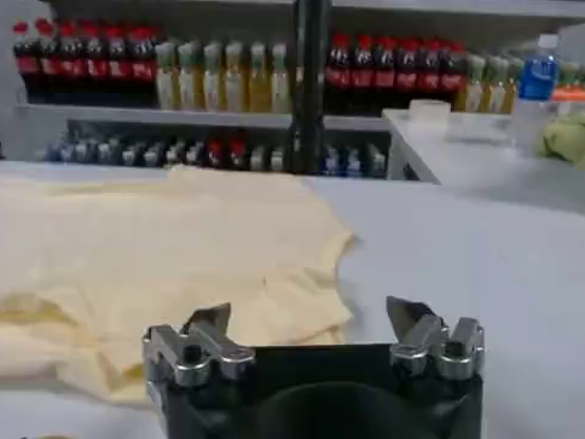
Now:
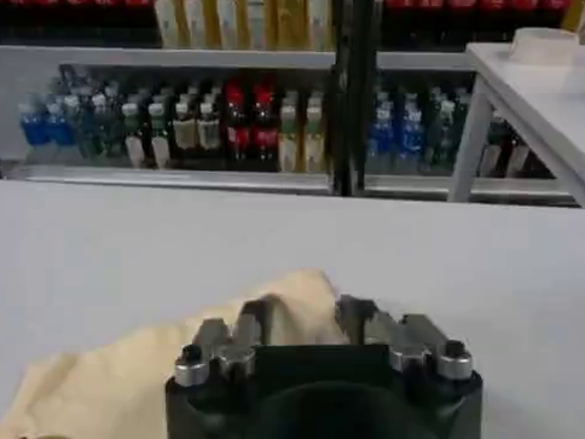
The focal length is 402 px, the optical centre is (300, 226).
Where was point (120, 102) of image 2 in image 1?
[120, 150]
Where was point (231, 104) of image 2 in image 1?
[211, 154]
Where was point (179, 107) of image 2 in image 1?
[169, 155]
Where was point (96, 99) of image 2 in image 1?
[101, 147]
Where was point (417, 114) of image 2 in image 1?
[356, 163]
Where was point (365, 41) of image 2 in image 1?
[313, 108]
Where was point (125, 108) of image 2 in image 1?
[124, 154]
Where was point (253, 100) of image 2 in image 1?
[228, 152]
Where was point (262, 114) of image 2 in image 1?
[236, 161]
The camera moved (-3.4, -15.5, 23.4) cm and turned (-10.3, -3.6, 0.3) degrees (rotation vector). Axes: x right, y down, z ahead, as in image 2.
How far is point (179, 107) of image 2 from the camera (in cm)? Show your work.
Same point in image 1: (169, 155)
Lens distortion: small
Without the rotation = (169, 155) rotated by (10.3, 3.6, -0.3) degrees = (190, 80)
Parallax in y = 80 − 107 = -27 px
Pixels from centre = 80 − 226 = -146 px
Depth = (focal length × move down − pixels from centre × move ahead) ÷ parallax = (402 × (-15.5) − (-146) × 23.4) ÷ (-27) = (-6231 − (-3416.4)) ÷ (-27) = -2814.6 ÷ (-27) = 104.2 cm
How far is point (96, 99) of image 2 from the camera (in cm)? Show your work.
Same point in image 1: (101, 147)
Lens distortion: small
Without the rotation = (101, 147) rotated by (10.3, 3.6, -0.3) degrees = (122, 73)
Parallax in x = 122 − 96 = 26 px
Pixels from centre = 122 − 300 = -178 px
Depth = (focal length × move right − pixels from centre × move ahead) ÷ parallax = (402 × (-3.4) − (-178) × 23.4) ÷ 26 = (-1366.8 − (-4165.2)) ÷ 26 = 2798.4 ÷ 26 = 107.6 cm
